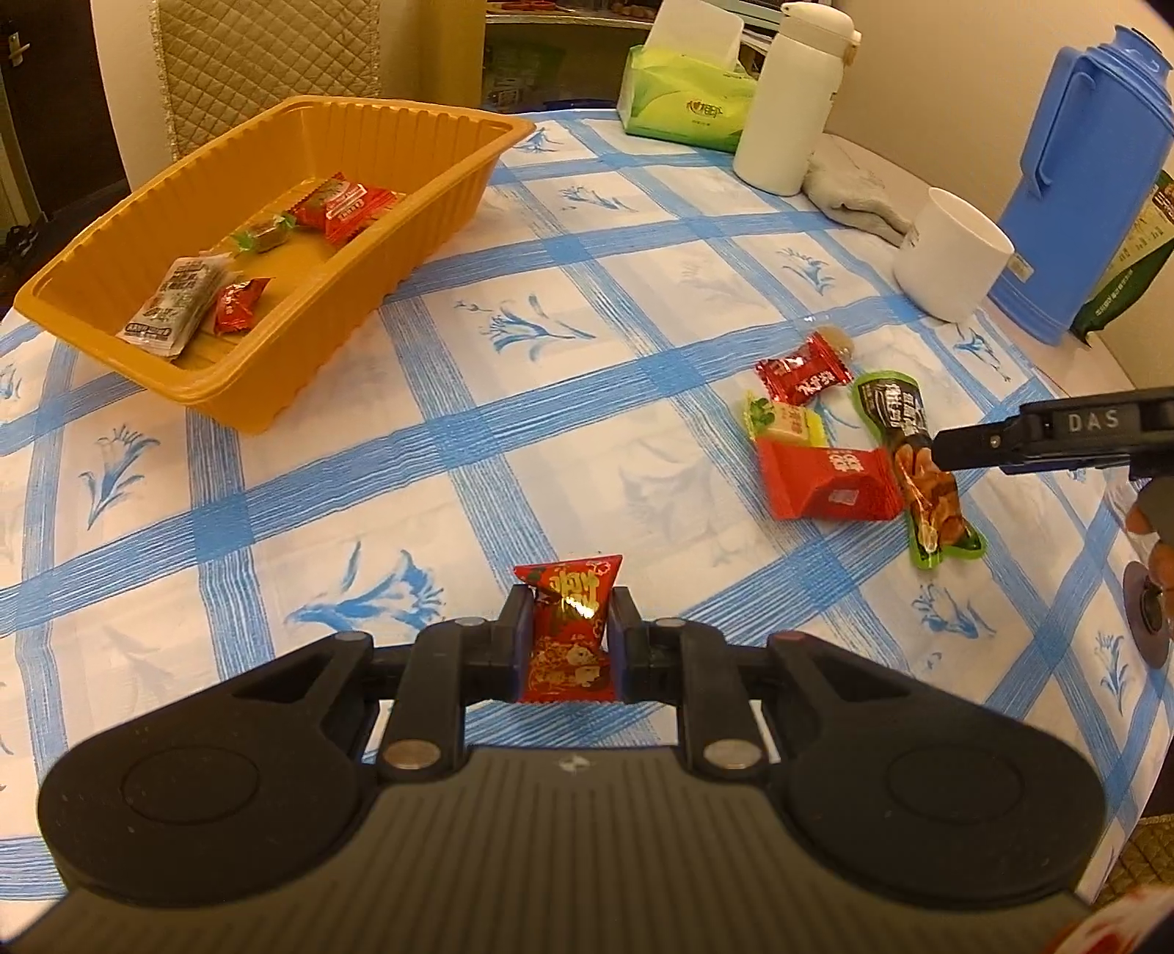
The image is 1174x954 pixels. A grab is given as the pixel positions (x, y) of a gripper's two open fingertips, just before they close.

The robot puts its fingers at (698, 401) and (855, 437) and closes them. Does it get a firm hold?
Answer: Yes

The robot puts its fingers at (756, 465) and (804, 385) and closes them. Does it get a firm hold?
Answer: No

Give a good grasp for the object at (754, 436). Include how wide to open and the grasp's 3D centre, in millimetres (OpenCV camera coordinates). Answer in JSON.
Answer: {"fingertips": [[715, 393], [849, 445]], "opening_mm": 76, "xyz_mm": [104, -22, 257]}

